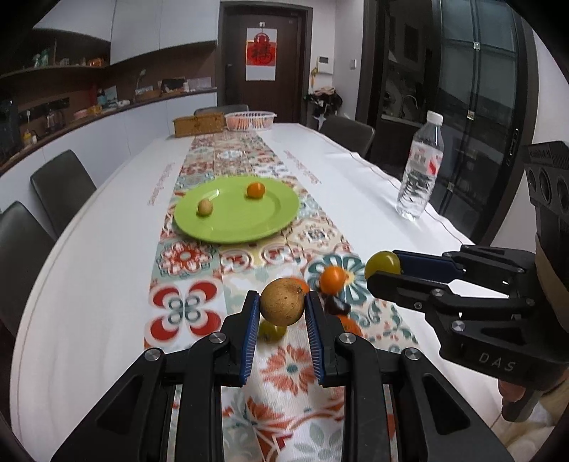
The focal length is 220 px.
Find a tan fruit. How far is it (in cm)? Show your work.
Pixel: (281, 305)
Endpoints: (281, 326), (282, 278)
Span in the image = √((282 - 281)² + (326 - 278)²) = 48 px
Physical span ≈ 2.6 cm
Depth = focal length · physical span / span in the image = 220 · 2.6 / 48 = 11.9 cm
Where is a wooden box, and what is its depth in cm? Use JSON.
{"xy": [202, 124], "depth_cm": 89.1}
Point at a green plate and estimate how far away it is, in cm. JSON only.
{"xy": [238, 219], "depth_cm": 35.2}
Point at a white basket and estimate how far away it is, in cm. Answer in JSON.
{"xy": [245, 121], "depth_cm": 92.5}
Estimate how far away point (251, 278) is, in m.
0.26
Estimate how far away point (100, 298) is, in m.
0.21
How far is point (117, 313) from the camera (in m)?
0.20
